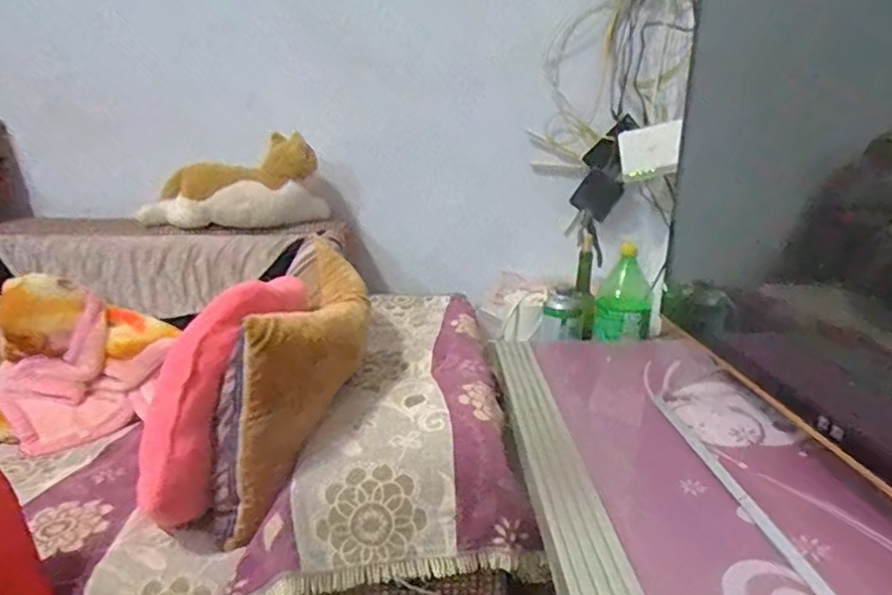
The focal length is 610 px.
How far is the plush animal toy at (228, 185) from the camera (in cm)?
130.6
